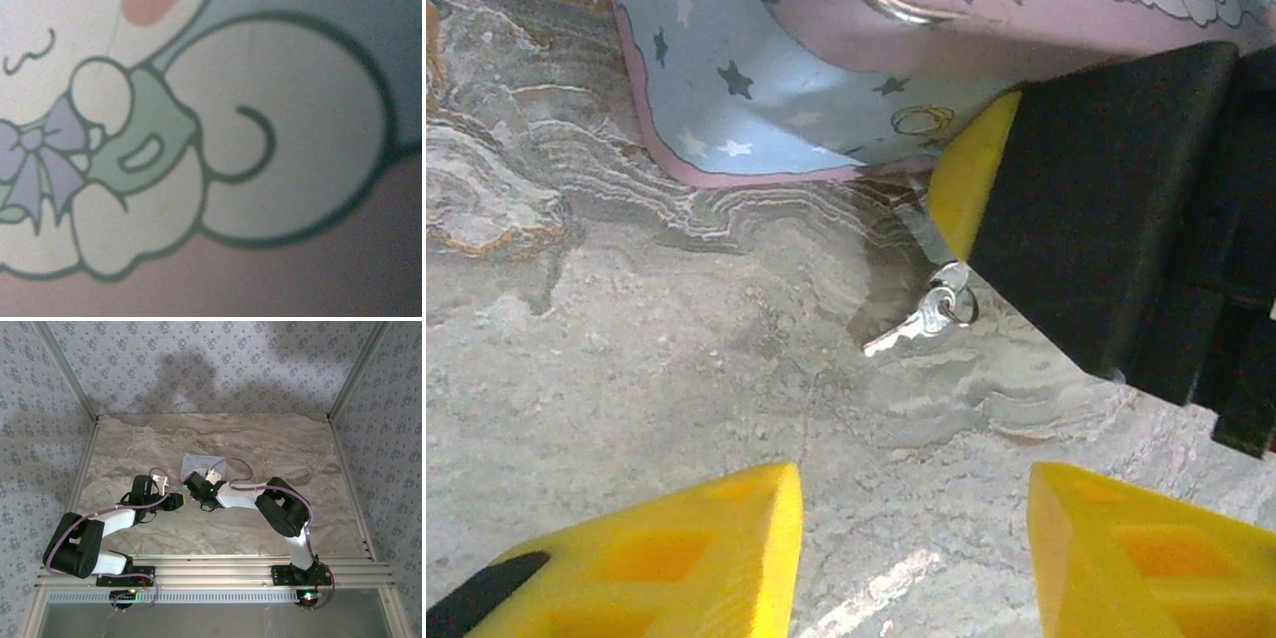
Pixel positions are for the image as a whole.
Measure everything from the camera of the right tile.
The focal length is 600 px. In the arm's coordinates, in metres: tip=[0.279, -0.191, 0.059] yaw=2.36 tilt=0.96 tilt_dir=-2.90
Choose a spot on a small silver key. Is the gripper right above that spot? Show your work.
Small silver key: pixel (923, 321)
Spot straight below the gripper: (783, 490)
Error right in the image ≈ 0.036 m
Error up in the image ≈ 0.043 m
Image right, in the arm's axes = (cos(yaw), sin(yaw)) = (cos(2.36), sin(2.36)) = (-0.710, 0.704)
Image up, in the arm's axes = (-sin(yaw), cos(yaw)) = (-0.704, -0.710)
Move = error right * image right + error up * image up = 0.036 * (-0.710, 0.704) + 0.043 * (-0.704, -0.710) = (-0.056, -0.005) m
Target = tip + move = (0.279, -0.191) + (-0.056, -0.005) = (0.223, -0.196) m
Length of the move = sqrt((-0.056)^2 + (-0.005)^2) = 0.056 m
Lined up (within 0.02 m)? 0.056 >= 0.02, so no
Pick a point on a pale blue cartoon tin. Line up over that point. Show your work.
Pale blue cartoon tin: pixel (761, 85)
Spot straight below the gripper: (783, 490)
Error right in the image ≈ -0.031 m
Error up in the image ≈ 0.061 m
Image right, in the arm's axes = (cos(yaw), sin(yaw)) = (cos(2.36), sin(2.36)) = (-0.710, 0.704)
Image up, in the arm's axes = (-sin(yaw), cos(yaw)) = (-0.704, -0.710)
Move = error right * image right + error up * image up = -0.031 * (-0.710, 0.704) + 0.061 * (-0.704, -0.710) = (-0.021, -0.065) m
Target = tip + move = (0.279, -0.191) + (-0.021, -0.065) = (0.258, -0.256) m
Length of the move = sqrt((-0.021)^2 + (-0.065)^2) = 0.068 m
Lined up to begin with (within 0.02 m)? 0.068 >= 0.02, so no
